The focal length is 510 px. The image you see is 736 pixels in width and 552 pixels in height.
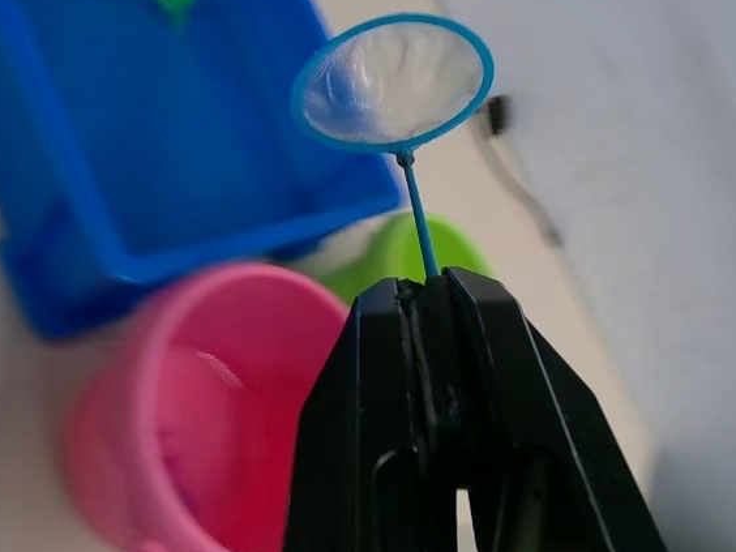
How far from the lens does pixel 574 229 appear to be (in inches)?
24.04

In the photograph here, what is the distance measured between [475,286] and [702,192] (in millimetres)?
565

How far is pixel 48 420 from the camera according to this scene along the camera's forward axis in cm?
21.7

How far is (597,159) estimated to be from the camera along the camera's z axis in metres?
0.566

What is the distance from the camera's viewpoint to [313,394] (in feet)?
0.212

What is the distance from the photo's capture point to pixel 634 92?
0.518 m

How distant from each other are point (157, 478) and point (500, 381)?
0.411 ft

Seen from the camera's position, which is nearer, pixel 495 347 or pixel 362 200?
pixel 495 347

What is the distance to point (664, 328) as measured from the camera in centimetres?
60.3

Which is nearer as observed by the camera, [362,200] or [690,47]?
[362,200]

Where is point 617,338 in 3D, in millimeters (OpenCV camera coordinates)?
(319, 80, 637)

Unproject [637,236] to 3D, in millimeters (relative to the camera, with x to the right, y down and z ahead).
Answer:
(312, -45, 577)

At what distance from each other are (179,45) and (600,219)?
18.98 inches

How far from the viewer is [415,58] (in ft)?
0.622

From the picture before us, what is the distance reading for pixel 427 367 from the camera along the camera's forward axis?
68 mm

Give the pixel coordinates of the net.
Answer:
(390, 82)

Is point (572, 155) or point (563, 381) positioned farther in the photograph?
point (572, 155)

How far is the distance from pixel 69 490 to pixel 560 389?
22.5cm
